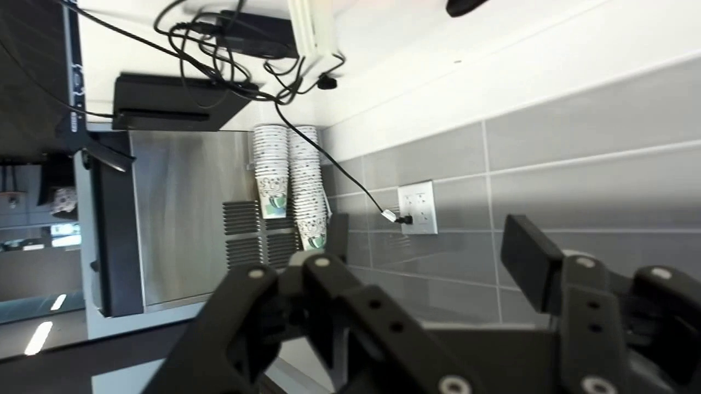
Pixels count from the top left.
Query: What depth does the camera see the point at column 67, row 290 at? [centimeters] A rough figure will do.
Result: 477 centimeters.
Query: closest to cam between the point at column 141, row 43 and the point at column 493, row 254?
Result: The point at column 141, row 43.
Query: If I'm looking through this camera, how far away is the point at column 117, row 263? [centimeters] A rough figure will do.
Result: 92 centimeters.
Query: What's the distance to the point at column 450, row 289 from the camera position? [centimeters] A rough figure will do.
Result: 85 centimeters.
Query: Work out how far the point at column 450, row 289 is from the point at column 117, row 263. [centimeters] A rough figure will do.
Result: 75 centimeters.
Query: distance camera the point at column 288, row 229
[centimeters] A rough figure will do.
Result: 115 centimeters.
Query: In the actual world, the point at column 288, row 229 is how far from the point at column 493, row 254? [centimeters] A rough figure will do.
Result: 60 centimeters.
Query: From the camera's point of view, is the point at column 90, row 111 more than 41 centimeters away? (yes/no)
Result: Yes.
